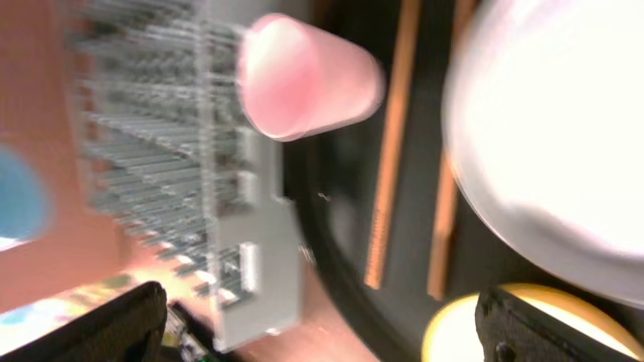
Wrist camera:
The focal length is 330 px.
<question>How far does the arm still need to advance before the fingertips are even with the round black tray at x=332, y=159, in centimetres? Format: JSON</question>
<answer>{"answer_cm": 21.0}</answer>
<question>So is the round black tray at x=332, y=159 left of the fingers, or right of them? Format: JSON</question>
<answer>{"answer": "right"}</answer>
